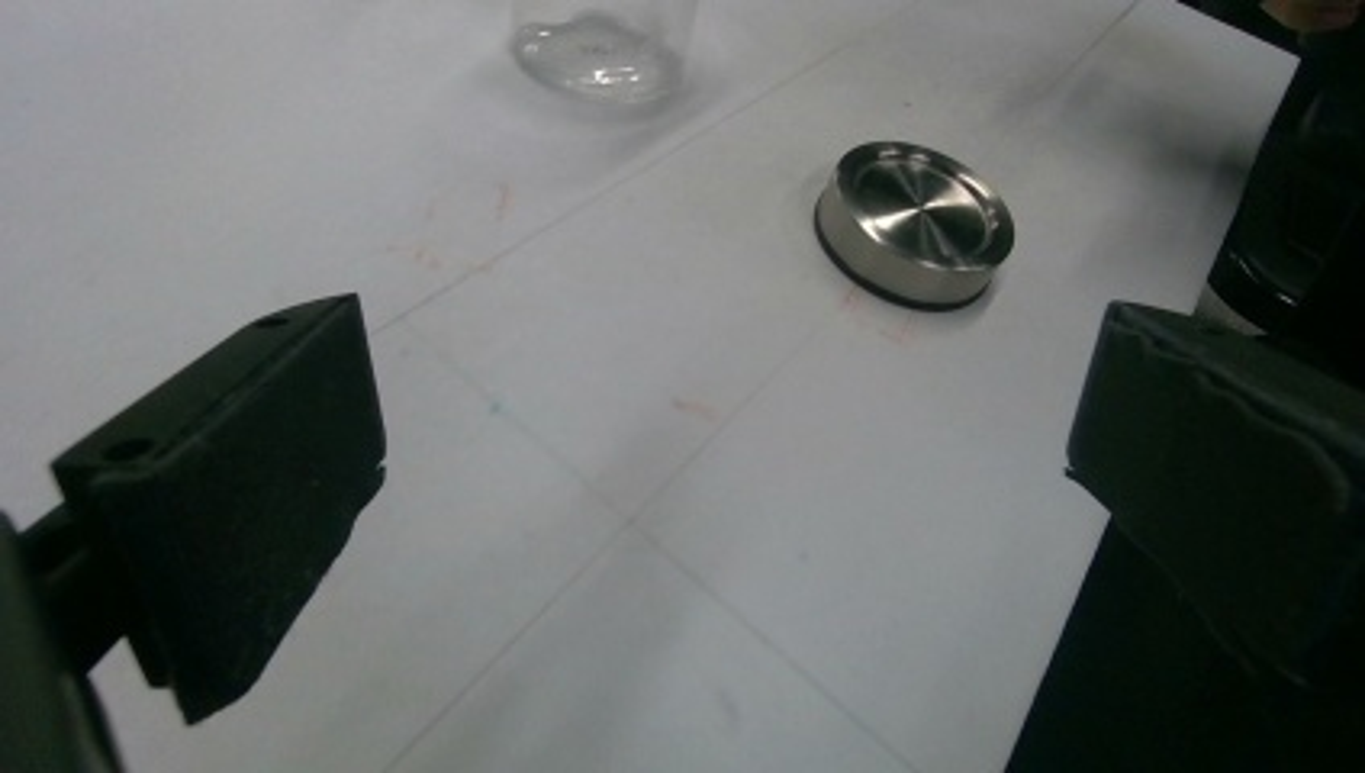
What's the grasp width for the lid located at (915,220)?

2.7 inches

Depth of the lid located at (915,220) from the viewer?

10.1 inches

